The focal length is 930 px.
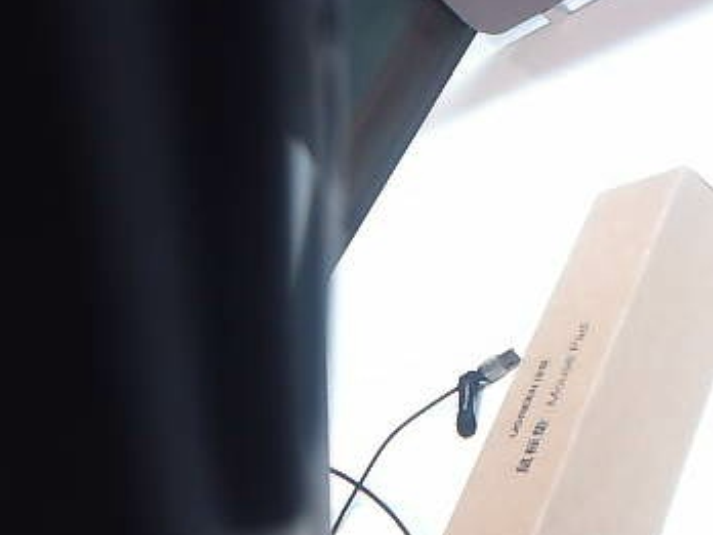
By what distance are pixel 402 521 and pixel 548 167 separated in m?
0.33

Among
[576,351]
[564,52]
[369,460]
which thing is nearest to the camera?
[576,351]

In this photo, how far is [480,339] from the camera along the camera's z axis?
690 mm

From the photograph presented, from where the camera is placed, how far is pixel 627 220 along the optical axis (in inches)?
19.78

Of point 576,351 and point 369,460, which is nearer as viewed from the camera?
point 576,351

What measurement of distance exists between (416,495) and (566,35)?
0.52m

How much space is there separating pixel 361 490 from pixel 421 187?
404mm

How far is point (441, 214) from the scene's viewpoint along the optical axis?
905mm

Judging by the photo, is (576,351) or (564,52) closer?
(576,351)

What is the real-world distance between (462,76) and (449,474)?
63.6 cm

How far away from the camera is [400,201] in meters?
1.02

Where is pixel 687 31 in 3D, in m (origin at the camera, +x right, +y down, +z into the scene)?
(0.264, -0.188, 0.740)

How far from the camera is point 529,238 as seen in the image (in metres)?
0.73

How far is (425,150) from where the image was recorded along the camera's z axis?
106.5 centimetres

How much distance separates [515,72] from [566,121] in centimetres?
20.0

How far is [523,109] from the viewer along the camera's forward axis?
0.90 metres

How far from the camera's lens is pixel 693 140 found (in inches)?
24.88

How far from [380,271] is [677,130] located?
362mm

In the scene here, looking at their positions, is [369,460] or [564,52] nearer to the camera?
[369,460]

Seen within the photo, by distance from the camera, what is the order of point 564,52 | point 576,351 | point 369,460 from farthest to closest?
1. point 564,52
2. point 369,460
3. point 576,351

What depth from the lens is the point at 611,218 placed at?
0.52 meters

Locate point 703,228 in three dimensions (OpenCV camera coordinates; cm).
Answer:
(18.4, -2.1, 49.3)

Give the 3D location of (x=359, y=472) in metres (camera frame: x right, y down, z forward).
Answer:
(0.002, 0.156, 0.710)
